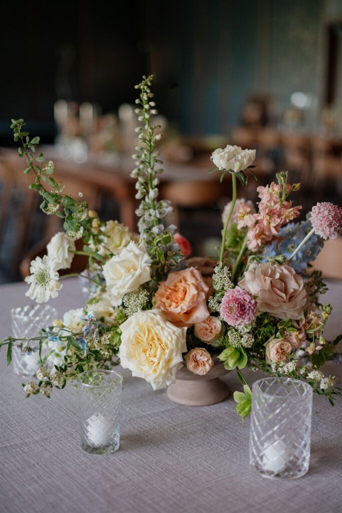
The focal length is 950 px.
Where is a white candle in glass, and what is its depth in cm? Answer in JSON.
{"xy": [99, 430], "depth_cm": 109.7}
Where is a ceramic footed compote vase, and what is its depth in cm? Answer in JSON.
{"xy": [199, 386], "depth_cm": 121.8}
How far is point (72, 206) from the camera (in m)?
1.150
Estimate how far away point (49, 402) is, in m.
1.229
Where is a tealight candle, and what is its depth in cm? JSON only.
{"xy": [275, 456], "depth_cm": 104.7}
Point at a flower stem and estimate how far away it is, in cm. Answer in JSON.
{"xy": [230, 215], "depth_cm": 114.6}
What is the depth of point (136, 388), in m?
1.276
